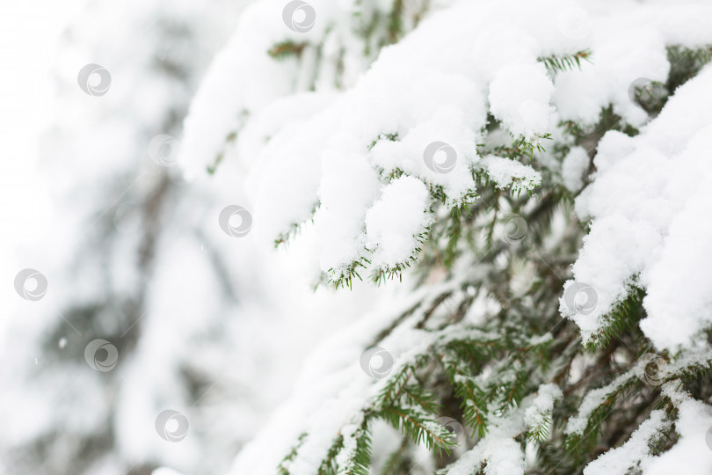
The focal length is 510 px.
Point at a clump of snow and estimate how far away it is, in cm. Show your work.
Position in the image: (397, 221)
Endpoints: (380, 266), (414, 178)
Apparent size = sqrt((414 - 380)**2 + (266 - 178)**2) = 94 px
Real size ~ 10.0 cm
Depth = focal length * real size / apparent size = 510 * 10.0 / 94 = 54.3 cm
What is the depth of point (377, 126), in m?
0.628
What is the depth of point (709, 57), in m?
0.747
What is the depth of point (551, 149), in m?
0.734
